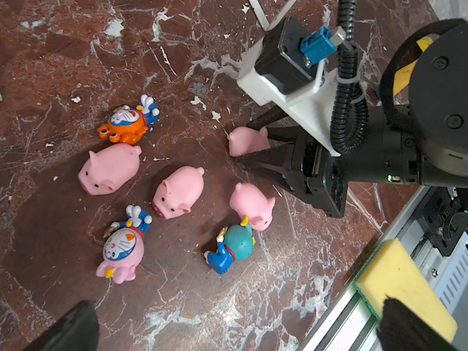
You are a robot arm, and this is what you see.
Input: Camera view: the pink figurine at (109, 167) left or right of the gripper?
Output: Left.
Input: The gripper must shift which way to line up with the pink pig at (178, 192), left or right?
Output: Left.
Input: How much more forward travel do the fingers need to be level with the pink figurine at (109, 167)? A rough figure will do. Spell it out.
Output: One hundred thirty-five millimetres.
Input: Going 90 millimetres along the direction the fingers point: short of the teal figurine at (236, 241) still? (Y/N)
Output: Y.
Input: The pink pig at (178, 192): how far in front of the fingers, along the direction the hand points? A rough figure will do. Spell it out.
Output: One hundred forty-two millimetres.
